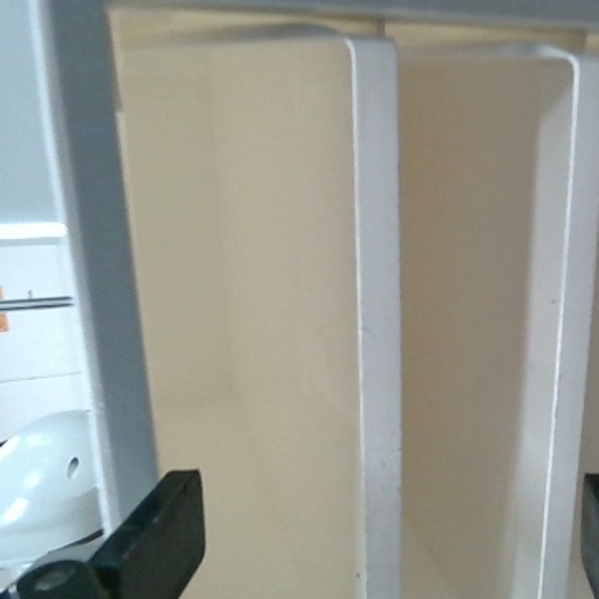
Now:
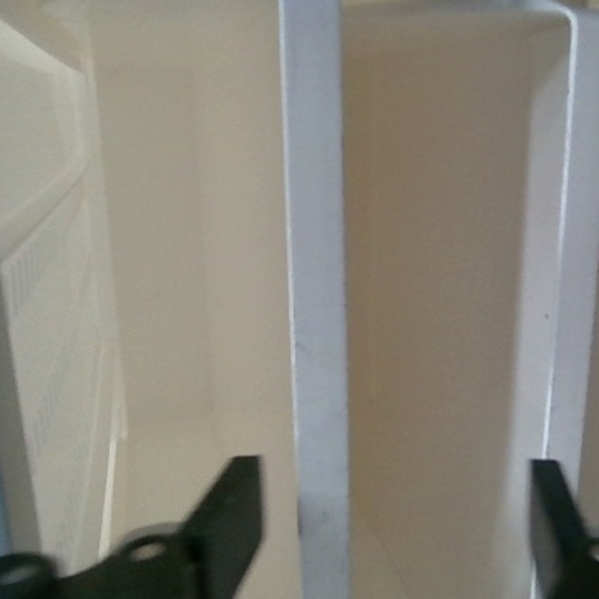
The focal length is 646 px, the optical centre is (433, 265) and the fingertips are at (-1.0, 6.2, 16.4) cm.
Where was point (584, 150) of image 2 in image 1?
[584, 167]
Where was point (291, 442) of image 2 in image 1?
[352, 430]
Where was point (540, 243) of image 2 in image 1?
[547, 242]
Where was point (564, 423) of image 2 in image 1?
[570, 388]
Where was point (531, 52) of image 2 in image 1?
[538, 83]
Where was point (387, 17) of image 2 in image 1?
[418, 56]
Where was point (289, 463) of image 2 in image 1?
[346, 451]
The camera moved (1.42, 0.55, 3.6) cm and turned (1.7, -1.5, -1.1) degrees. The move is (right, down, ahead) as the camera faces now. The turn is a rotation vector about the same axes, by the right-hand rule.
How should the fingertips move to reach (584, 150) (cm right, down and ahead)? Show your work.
Match in image 1: (584, 167)
Lens distortion: small
Corrected for the turn = (584, 167) rotated by (-1.7, 1.5, 1.1) degrees = (603, 189)
Parallax in y = 189 − 150 = 39 px
Pixels from centre = 189 − 265 = -76 px
Depth = (focal length × move down − pixels from centre × move ahead) / parallax = (646 × 0.55 − (-76) × 3.6) / 39 = (355.3 − (-273.6)) / 39 = 628.9 / 39 = 16.1 cm
Right of the camera = (x − centre x) × depth / focal length = (584 − 433) × 16.1 / 646 = 3.8 cm
Down from the camera = (y − centre y) × depth / focal length = (150 − 265) × 16.1 / 646 = -2.9 cm
From the fingertips = (right, down, depth) − fingertips = (3.8, -2.9, 16.1) − (-1.0, 6.2, 16.4) = (4.8, -9.1, -0.3) cm
Is that point where the fingertips would close? no
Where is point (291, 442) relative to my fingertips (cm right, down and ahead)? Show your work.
Match in image 1: (352, 430)
Lens distortion: small
Corrected for the turn = (352, 430) rotated by (-1.7, 1.5, 1.1) degrees = (365, 449)
Parallax in x = 365 − 291 = 74 px
Pixels from centre = 365 − 433 = -68 px
Depth = (focal length × move right − pixels from centre × move ahead) / parallax = (646 × 1.42 − (-68) × 3.6) / 74 = (917.32 − (-244.8)) / 74 = 1162.12 / 74 = 15.7 cm
Right of the camera = (x − centre x) × depth / focal length = (291 − 433) × 15.7 / 646 = -3.5 cm
Down from the camera = (y − centre y) × depth / focal length = (442 − 265) × 15.7 / 646 = 4.3 cm
From the fingertips = (right, down, depth) − fingertips = (-3.5, 4.3, 15.7) − (-1.0, 6.2, 16.4) = (-2.5, -1.9, -0.7) cm
Is that point where the fingertips would close? no
